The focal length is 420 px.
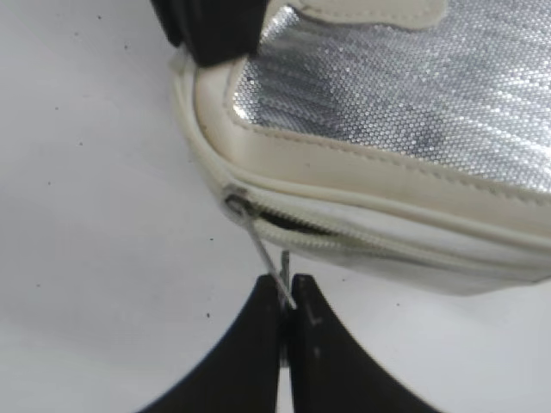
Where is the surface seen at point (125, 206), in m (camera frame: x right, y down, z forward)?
(-0.092, 0.008, 0.259)

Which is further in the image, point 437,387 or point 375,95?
point 437,387

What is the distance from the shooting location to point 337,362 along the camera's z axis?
76 millimetres

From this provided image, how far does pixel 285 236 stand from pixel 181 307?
0.496 ft

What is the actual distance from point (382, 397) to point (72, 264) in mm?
233

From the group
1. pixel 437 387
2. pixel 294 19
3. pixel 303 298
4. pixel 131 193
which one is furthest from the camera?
pixel 131 193

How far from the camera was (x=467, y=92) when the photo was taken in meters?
0.12

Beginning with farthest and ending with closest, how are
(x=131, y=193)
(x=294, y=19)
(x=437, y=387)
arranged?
(x=131, y=193), (x=437, y=387), (x=294, y=19)

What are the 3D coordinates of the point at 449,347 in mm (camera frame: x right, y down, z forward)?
(94, 84, 231)

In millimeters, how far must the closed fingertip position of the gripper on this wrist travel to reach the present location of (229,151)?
50

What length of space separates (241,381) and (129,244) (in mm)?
202

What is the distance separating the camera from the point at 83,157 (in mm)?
268

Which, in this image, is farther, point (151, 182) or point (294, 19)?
point (151, 182)

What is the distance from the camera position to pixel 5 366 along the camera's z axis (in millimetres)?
243

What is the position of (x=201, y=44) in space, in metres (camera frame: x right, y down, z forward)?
(-0.020, -0.040, 0.116)

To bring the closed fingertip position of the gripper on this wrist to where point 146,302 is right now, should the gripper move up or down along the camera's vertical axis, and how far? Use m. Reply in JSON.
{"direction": "down", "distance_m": 0.028}

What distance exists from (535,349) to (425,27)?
19.4 centimetres

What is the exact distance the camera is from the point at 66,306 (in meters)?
0.25

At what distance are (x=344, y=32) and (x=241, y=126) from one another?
4.1 centimetres

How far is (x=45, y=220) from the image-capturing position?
0.26m

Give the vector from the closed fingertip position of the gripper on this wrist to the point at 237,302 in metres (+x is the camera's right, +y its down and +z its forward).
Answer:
(-0.025, 0.028, 0.123)

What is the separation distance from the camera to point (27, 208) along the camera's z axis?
0.862ft

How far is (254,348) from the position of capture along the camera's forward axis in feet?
0.26

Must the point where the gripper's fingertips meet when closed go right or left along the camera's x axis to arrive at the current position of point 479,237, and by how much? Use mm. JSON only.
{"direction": "right", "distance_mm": 48}

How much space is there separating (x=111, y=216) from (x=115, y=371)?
0.09 meters

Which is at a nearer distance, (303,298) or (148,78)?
(303,298)

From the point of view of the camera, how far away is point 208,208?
0.839 ft
